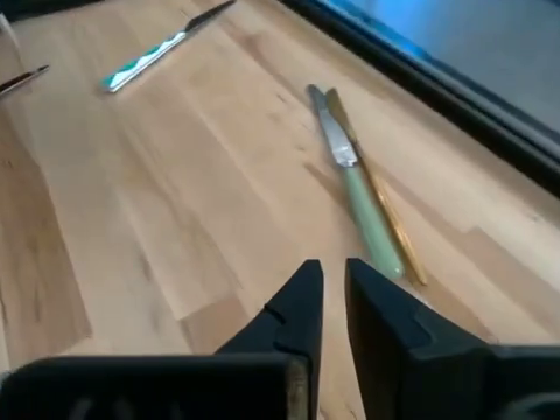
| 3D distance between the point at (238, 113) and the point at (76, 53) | 22 cm |
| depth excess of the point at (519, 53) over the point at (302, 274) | 193 cm |
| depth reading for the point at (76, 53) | 43 cm |
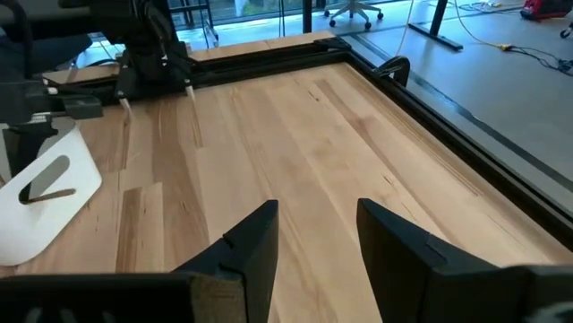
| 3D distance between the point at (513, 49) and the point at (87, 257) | 359 cm |
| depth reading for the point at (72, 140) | 29 cm |
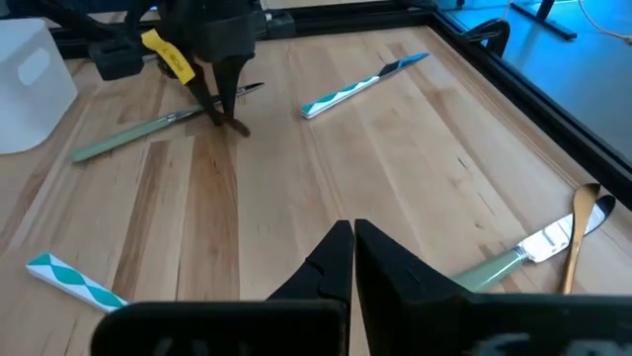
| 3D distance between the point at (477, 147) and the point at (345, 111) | 15 cm |
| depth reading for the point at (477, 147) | 32 cm |
